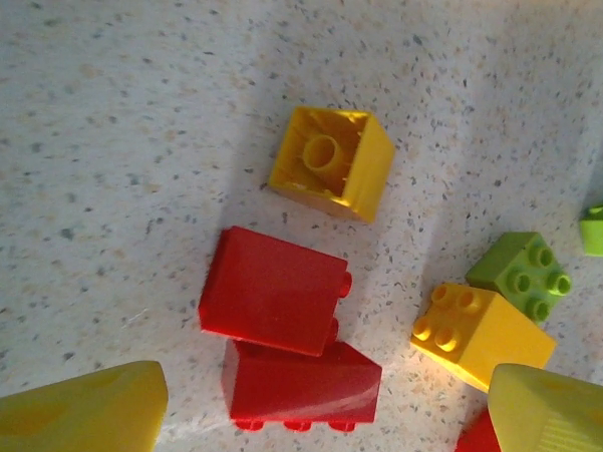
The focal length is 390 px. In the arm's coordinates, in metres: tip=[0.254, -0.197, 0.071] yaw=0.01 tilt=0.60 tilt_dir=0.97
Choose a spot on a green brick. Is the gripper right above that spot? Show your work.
Green brick: at (518, 268)
Spot straight below the gripper: (293, 352)
Gap right in the picture: about 0.102 m
Gap up in the picture: about 0.024 m
Picture right, in the arm's axes = (cos(yaw), sin(yaw)) = (cos(0.01), sin(0.01)) = (1.000, 0.010)
Picture up, in the arm's axes = (-sin(yaw), cos(yaw)) = (-0.010, 1.000)
Move = gap right * picture right + gap up * picture up = 0.102 * (1.000, 0.010) + 0.024 * (-0.010, 1.000) = (0.102, 0.025) m
New position = tip + move = (0.254, -0.197) + (0.102, 0.025) = (0.356, -0.172) m
Length of the move = sqrt(0.102^2 + 0.025^2) = 0.105 m
Lined up (within 0.02 m)? 0.105 >= 0.02, so no
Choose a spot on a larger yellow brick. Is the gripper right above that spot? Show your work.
Larger yellow brick: at (472, 330)
Spot straight below the gripper: (293, 352)
Gap right in the picture: about 0.069 m
Gap up in the picture: about 0.002 m
Picture right, in the arm's axes = (cos(yaw), sin(yaw)) = (cos(0.01), sin(0.01)) = (1.000, 0.010)
Picture up, in the arm's axes = (-sin(yaw), cos(yaw)) = (-0.010, 1.000)
Move = gap right * picture right + gap up * picture up = 0.069 * (1.000, 0.010) + 0.002 * (-0.010, 1.000) = (0.069, 0.003) m
New position = tip + move = (0.254, -0.197) + (0.069, 0.003) = (0.323, -0.194) m
Length of the move = sqrt(0.069^2 + 0.003^2) = 0.069 m
Lined up (within 0.02 m)? 0.069 >= 0.02, so no
